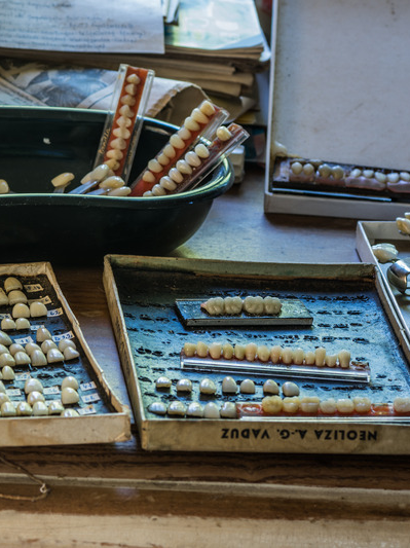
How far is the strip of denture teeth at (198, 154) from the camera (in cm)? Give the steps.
Endpoints: (159, 196), (237, 124)
Real span: about 6.4 cm
Span in the image = sqrt((237 - 159)^2 + (196 - 124)^2) = 106 px
Focal length: about 1810 px
Depth = focal length * real span / span in the image = 1810 * 6.4 / 106 = 109.3 cm
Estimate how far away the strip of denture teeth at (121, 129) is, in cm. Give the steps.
Endpoints: (140, 68), (113, 174)
Real span: about 7.0 cm
Span in the image = sqrt((140 - 113)^2 + (174 - 68)^2) = 109 px
Depth = focal length * real span / span in the image = 1810 * 7.0 / 109 = 116.2 cm
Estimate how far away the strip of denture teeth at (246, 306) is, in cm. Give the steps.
Endpoints: (200, 306), (282, 305)
Real span: about 4.7 cm
Span in the image = sqrt((282 - 200)^2 + (306 - 305)^2) = 82 px
Depth = focal length * real span / span in the image = 1810 * 4.7 / 82 = 103.7 cm
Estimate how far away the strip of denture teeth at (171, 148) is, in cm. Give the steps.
Endpoints: (129, 195), (217, 107)
Real span: about 7.7 cm
Span in the image = sqrt((217 - 129)^2 + (195 - 107)^2) = 124 px
Depth = focal length * real span / span in the image = 1810 * 7.7 / 124 = 112.4 cm
